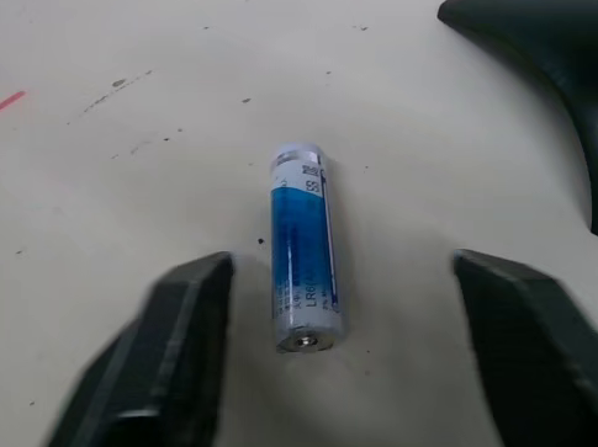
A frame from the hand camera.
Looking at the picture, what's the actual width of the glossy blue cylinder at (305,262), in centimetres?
1.3 cm.

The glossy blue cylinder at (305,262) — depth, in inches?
3.9 in.

